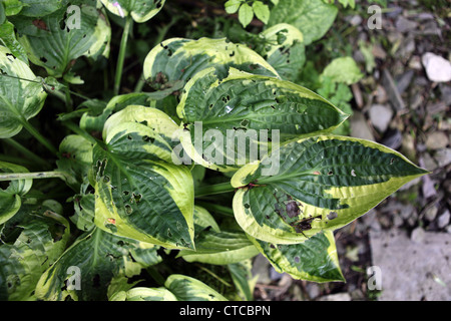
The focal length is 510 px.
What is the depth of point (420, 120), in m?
0.735
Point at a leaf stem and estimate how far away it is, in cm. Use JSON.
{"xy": [122, 53], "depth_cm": 55.8}
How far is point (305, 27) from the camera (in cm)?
62.0
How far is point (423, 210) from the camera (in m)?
0.710
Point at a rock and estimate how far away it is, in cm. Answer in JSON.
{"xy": [336, 297], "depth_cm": 67.2}
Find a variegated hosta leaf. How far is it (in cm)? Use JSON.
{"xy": [318, 188], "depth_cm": 48.0}
